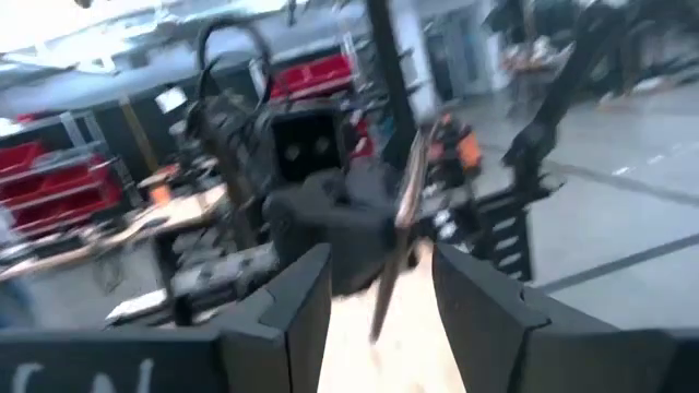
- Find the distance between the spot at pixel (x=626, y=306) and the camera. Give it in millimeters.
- Estimated at 1548 millimeters.
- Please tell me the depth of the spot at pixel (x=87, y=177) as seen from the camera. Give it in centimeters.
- About 423.3 centimeters from the camera.
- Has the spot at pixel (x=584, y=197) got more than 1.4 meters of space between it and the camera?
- Yes.
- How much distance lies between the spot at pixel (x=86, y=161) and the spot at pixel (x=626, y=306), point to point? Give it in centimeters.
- 526.5 centimeters or so.
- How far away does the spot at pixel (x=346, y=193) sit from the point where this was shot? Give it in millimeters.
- 186 millimeters.
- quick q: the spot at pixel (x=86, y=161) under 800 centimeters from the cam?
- Yes.
